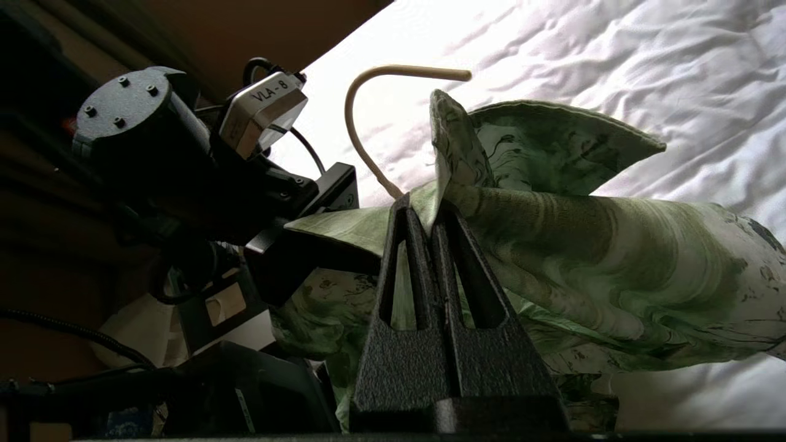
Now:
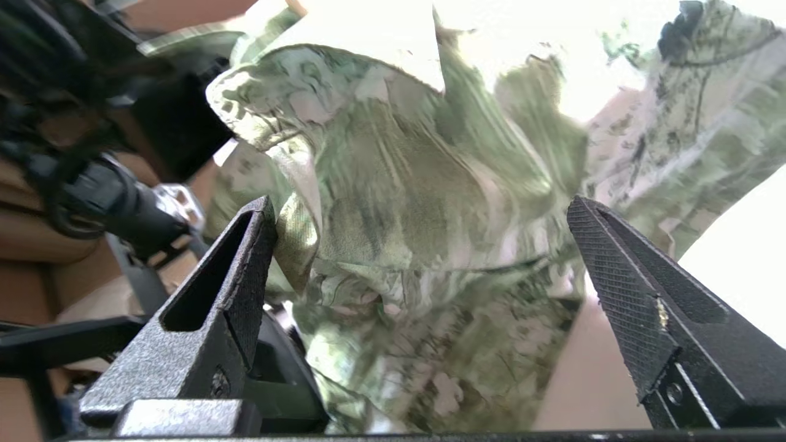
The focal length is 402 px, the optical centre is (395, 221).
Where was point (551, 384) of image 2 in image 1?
out of view
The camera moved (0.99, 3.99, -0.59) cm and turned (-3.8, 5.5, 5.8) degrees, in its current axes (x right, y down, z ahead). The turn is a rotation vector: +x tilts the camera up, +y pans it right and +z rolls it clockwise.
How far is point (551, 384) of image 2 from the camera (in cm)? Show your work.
Match in image 1: out of view, so can't triangulate
Depth by eye ~ 44.5 cm
